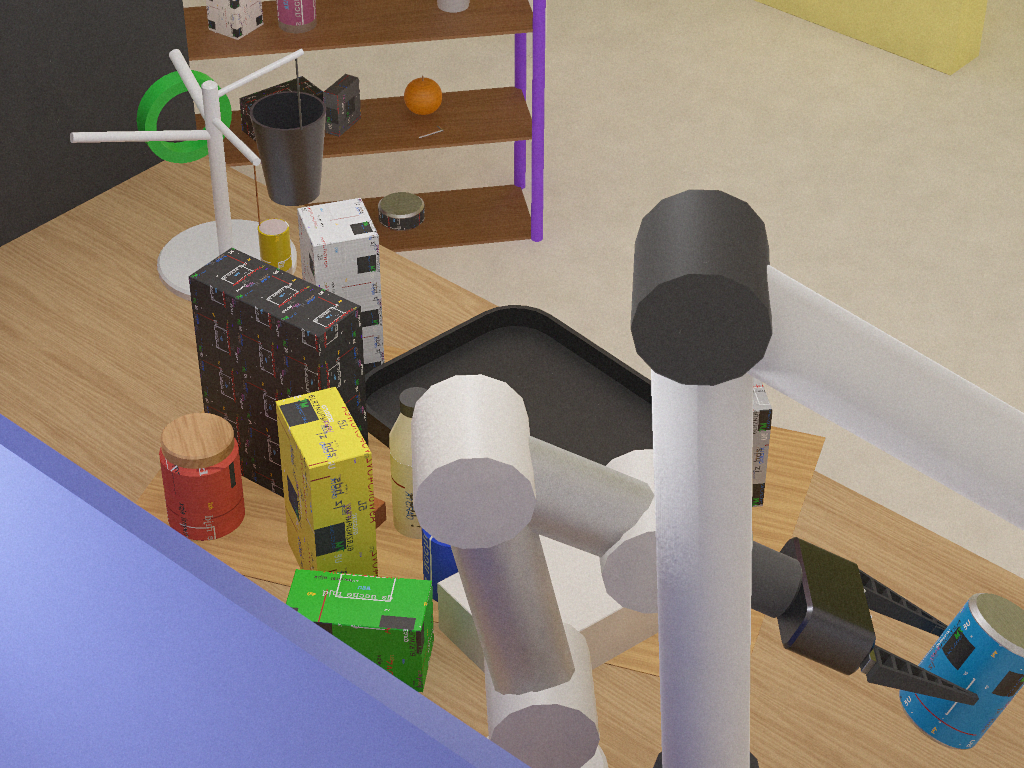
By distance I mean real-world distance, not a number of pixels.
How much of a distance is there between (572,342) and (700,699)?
80.2 cm

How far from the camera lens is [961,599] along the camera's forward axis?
6.215 feet

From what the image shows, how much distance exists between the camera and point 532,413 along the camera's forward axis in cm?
210.1

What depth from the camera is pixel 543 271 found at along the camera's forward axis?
3.677 meters

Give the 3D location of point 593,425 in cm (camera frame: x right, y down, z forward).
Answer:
(8.3, 4.2, 208.6)

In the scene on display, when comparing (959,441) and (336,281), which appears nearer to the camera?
(959,441)

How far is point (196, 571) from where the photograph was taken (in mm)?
1269

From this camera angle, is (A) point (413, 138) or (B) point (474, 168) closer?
(A) point (413, 138)

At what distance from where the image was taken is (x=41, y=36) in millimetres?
2261

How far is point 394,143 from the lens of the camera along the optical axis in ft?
11.827

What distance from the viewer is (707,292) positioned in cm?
119.2

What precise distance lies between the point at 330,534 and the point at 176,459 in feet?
0.571

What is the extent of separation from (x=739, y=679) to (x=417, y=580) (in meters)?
0.453

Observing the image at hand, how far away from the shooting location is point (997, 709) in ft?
5.334

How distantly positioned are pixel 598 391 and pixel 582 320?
4.715 ft

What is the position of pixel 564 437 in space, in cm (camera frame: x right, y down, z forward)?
(5.3, 5.4, 207.1)

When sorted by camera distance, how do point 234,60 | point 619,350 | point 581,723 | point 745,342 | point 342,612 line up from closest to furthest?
point 745,342, point 581,723, point 342,612, point 619,350, point 234,60
